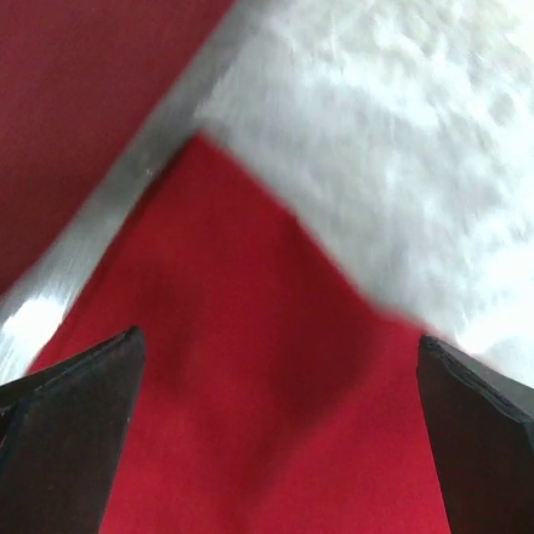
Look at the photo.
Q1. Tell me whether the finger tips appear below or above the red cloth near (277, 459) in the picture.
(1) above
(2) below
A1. (1) above

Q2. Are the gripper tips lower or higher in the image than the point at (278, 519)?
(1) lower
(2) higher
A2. (2) higher

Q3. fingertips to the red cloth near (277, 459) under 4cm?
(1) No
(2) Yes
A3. (1) No

